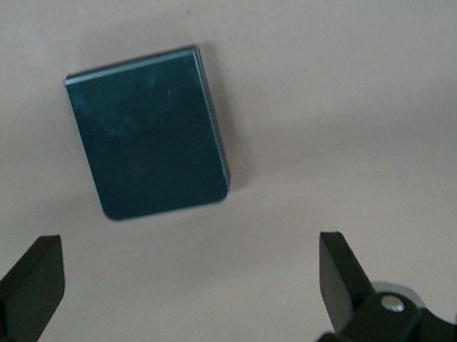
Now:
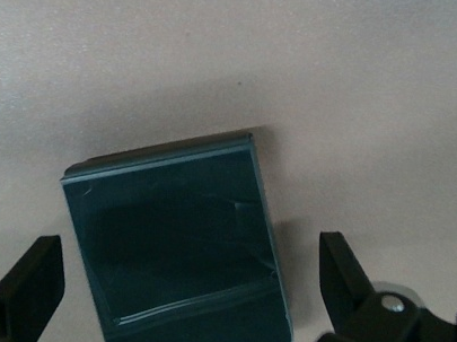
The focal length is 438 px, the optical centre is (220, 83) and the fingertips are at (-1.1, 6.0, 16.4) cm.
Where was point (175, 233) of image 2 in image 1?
[145, 117]
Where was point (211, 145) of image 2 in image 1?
[168, 52]
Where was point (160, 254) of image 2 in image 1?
[136, 132]
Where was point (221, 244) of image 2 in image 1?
[177, 122]
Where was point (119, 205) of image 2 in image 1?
[105, 97]
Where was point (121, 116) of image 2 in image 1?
[105, 38]
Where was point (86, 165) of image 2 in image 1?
[81, 73]
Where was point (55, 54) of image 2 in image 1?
out of view
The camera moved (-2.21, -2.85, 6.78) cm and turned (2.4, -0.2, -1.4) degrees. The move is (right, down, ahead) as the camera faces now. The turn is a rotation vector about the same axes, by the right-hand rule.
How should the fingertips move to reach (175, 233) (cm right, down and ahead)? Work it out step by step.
Same point in image 1: (145, 117)
Lens distortion: small
Corrected for the turn = (145, 117) rotated by (-2.4, 0.2, 1.4) degrees = (145, 134)
Disparity in y = 134 - 233 = -99 px
Pixels from centre = 134 - 83 = 51 px
Depth = (focal length × move down - pixels from centre × move ahead) / disparity = (438 × (-2.85) - 51 × 6.78) / (-99) = (-1248.3 - 345.78) / (-99) = -1594.08 / (-99) = 16.1 cm
Right of the camera = (x - centre x) × depth / focal length = (175 - 220) × 16.1 / 438 = -1.7 cm
Down from the camera = (y - centre y) × depth / focal length = (233 - 83) × 16.1 / 438 = 5.5 cm
From the fingertips = (right, down, depth) - fingertips = (-1.7, 5.5, 16.1) - (-1.1, 6.0, 16.4) = (-0.6, -0.5, -0.3) cm
Between the fingers? yes
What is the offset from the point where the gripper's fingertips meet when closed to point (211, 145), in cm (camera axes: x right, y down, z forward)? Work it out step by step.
Same point in image 1: (168, 52)
Lens distortion: small
Corrected for the turn = (168, 52) rotated by (-2.4, 0.2, 1.4) degrees = (170, 69)
Disparity in y = 69 - 145 = -76 px
Pixels from centre = 69 - 83 = -14 px
Depth = (focal length × move down - pixels from centre × move ahead) / disparity = (438 × (-2.85) - (-14) × 6.78) / (-76) = (-1248.3 - (-94.92)) / (-76) = -1153.38 / (-76) = 15.2 cm
Right of the camera = (x - centre x) × depth / focal length = (211 - 220) × 15.2 / 438 = -0.3 cm
Down from the camera = (y - centre y) × depth / focal length = (145 - 83) × 15.2 / 438 = 2.2 cm
From the fingertips = (right, down, depth) - fingertips = (-0.3, 2.2, 15.2) - (-1.1, 6.0, 16.4) = (0.8, -3.8, -1.2) cm
Between the fingers? no
